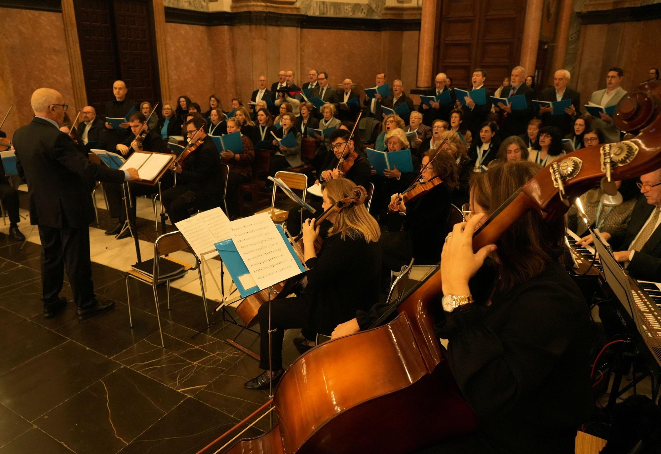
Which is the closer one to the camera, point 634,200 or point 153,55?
point 634,200

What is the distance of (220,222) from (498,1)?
7.86 m

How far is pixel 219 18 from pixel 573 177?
34.8ft

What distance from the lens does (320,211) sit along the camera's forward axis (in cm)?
415

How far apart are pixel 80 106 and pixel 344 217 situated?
7669mm

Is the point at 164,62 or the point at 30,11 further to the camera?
the point at 164,62

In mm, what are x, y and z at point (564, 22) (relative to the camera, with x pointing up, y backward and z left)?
(3756, -8688, -4302)

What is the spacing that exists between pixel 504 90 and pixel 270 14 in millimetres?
5603

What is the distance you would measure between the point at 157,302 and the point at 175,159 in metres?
1.99

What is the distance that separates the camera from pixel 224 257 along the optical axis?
2.38m

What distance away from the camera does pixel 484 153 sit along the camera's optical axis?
5398 millimetres

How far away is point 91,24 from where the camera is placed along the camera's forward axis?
28.2ft

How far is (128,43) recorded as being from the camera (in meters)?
9.26

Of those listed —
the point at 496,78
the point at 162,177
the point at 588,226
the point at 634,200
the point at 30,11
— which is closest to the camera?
the point at 588,226

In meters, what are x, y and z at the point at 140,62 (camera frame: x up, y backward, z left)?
(3.32, -9.55, 3.84)

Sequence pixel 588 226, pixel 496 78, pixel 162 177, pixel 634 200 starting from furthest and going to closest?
pixel 496 78 > pixel 162 177 > pixel 634 200 > pixel 588 226

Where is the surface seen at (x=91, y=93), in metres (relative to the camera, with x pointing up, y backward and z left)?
(2.46, -8.73, 4.41)

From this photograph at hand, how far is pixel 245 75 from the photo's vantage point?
10477 mm

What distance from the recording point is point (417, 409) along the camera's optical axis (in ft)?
4.34

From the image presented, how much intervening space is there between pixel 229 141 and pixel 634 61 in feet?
24.0

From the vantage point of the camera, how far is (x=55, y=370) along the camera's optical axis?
123 inches

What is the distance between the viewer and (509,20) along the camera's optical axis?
28.3ft

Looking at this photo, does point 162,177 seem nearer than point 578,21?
Yes
